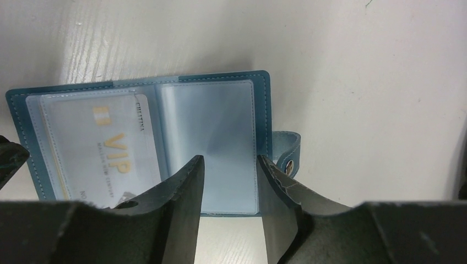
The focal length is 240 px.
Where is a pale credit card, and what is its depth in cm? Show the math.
Location: (99, 126)
Opposite edges: (54, 155), (153, 139)
Size in pixels = √((153 − 54)² + (155 − 139)²) = 100 px
Actual size ≈ 5.9 cm
Distance from the camera = focal length × actual size / size in pixels = 240 × 5.9 / 100 = 14.2 cm
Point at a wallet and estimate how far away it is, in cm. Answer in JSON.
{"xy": [112, 133], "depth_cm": 14.6}
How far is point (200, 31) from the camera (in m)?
0.157
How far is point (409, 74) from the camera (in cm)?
21.2
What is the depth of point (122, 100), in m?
0.143
